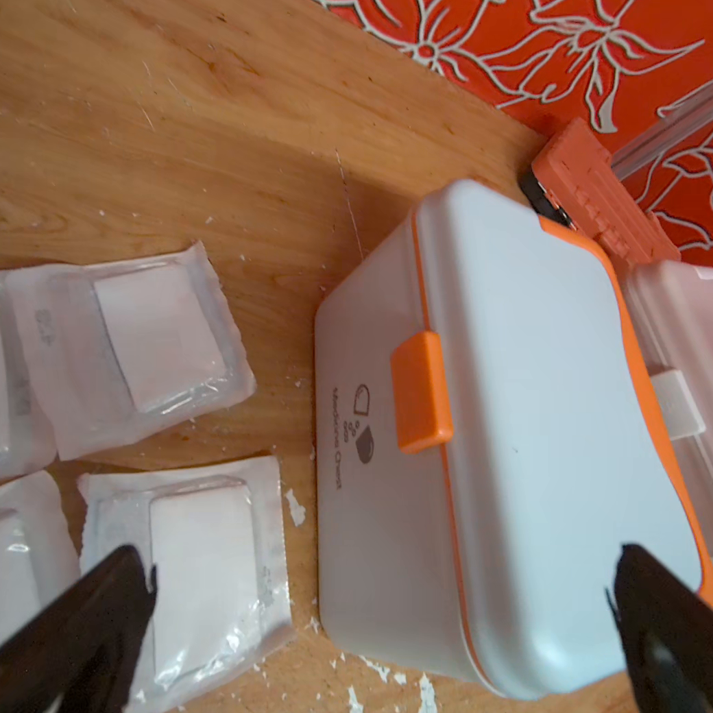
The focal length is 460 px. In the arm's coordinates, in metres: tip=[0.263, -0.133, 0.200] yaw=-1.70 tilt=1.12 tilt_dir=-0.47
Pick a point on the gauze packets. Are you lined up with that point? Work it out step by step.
Gauze packets: pixel (173, 329)
Where the gripper would land if lowered straight down: (166, 590)
Error right in the picture ≈ -0.026 m
Error up in the picture ≈ 0.124 m
Picture right, in the arm's axes = (cos(yaw), sin(yaw)) = (cos(-1.70), sin(-1.70)) = (-0.129, -0.992)
Picture up, in the arm's axes = (-sin(yaw), cos(yaw)) = (0.992, -0.129)
Move = error right · picture right + error up · picture up = -0.026 · (-0.129, -0.992) + 0.124 · (0.992, -0.129) = (0.126, 0.010) m
New position = tip + move = (0.263, -0.133) + (0.126, 0.010) = (0.389, -0.123) m
Length of the move = √(0.126² + 0.010²) = 0.126 m
Lined up (within 0.02 m)? 0.126 ≥ 0.02, so no
